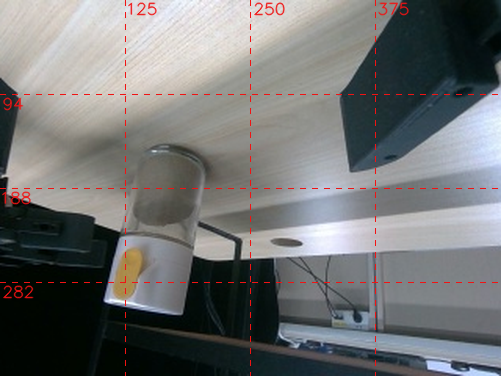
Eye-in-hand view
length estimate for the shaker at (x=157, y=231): 145 millimeters.
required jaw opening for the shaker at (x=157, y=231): 64 millimeters.
